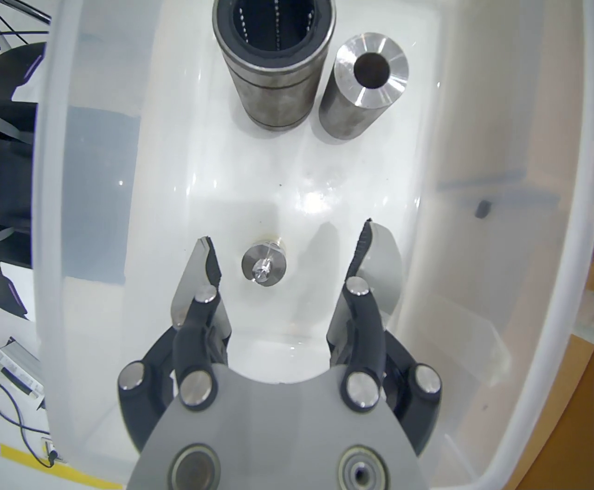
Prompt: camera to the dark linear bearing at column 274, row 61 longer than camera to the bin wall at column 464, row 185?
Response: no

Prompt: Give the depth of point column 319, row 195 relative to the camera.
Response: ~165mm

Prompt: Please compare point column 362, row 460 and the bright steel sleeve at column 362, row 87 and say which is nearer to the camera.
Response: point column 362, row 460

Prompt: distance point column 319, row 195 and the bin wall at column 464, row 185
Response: ~92mm

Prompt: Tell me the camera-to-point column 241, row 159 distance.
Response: ~162mm

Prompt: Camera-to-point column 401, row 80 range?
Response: ~105mm

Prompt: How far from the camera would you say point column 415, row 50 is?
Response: ~150mm

